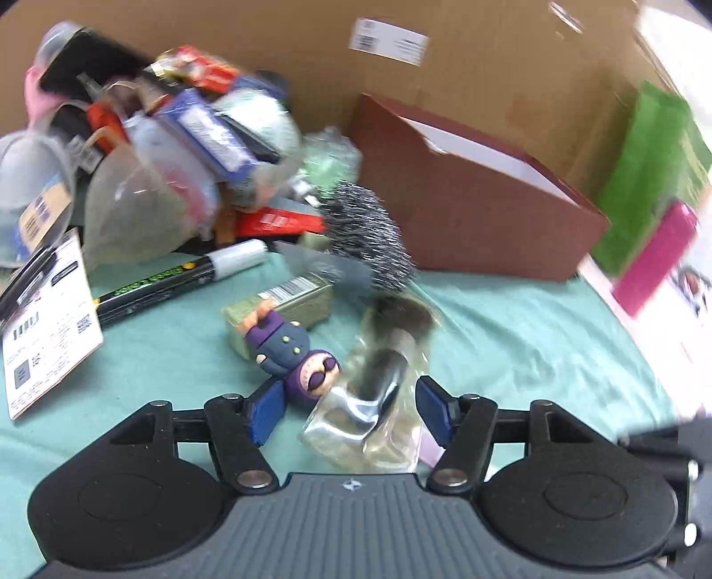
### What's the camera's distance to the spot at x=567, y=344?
Somewhere near 26.5cm.

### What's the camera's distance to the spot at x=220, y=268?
Somewhere near 19.4cm.

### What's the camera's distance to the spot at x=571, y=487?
Somewhere near 4.8cm.

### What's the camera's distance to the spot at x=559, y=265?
Somewhere near 33.1cm.

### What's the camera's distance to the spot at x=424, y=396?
Somewhere near 12.3cm.

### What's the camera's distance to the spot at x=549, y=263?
Somewhere near 32.3cm.

